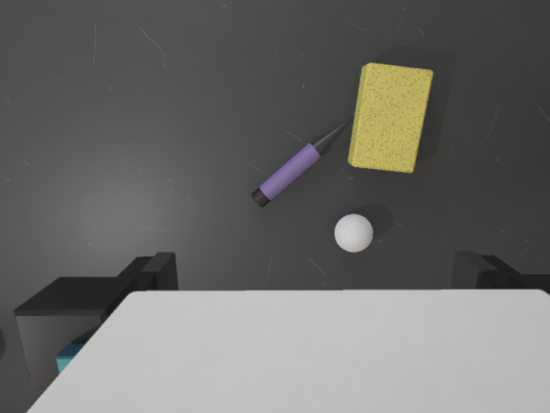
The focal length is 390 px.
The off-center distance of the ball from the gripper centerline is two inches to the right.
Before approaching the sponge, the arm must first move three inches to the right and two inches up.
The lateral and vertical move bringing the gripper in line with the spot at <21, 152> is eleven inches to the left and one inch up.
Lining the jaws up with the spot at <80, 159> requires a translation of nine inches to the left and one inch up.
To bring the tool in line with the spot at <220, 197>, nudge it left.
